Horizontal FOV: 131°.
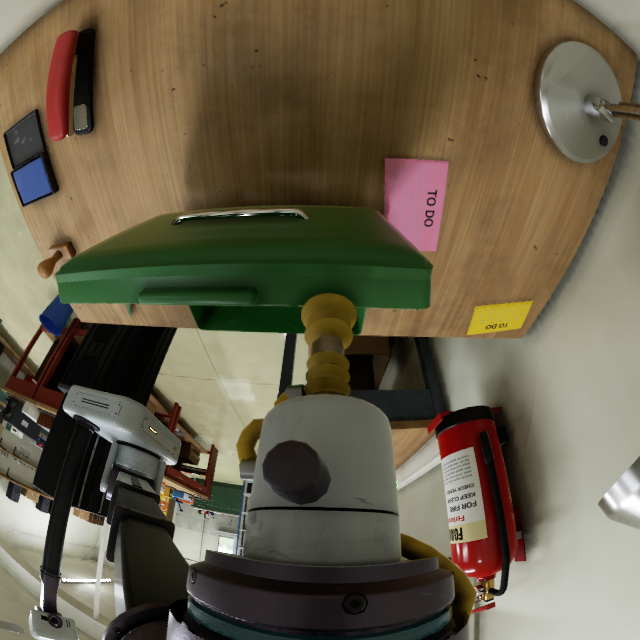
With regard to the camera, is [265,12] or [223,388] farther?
[223,388]

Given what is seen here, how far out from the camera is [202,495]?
118.79 inches

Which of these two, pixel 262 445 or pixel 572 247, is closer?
pixel 262 445

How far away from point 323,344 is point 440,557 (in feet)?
0.262

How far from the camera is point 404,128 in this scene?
0.242 meters

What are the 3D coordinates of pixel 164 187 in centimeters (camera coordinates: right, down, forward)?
(-19.8, -16.9, 29.1)

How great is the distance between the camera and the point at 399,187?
0.960 ft

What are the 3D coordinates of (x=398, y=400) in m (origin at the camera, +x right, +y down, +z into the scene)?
(0.270, 0.277, 0.912)

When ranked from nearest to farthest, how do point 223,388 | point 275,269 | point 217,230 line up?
point 275,269 → point 217,230 → point 223,388

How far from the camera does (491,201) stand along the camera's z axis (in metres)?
0.293

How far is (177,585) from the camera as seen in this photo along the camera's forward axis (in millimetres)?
102

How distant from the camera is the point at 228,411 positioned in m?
2.749

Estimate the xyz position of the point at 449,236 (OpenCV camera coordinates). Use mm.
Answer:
(174, -112, 337)

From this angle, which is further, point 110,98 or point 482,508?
point 482,508

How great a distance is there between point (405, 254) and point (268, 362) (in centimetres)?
198.7

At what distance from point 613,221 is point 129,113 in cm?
69.6

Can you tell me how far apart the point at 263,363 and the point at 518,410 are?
1786 mm

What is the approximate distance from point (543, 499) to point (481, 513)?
0.140m

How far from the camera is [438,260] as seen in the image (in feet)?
1.204

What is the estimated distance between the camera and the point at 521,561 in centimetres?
32.9

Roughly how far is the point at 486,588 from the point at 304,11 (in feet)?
3.001

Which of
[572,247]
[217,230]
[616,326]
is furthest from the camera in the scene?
[572,247]

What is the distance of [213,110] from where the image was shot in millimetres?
228
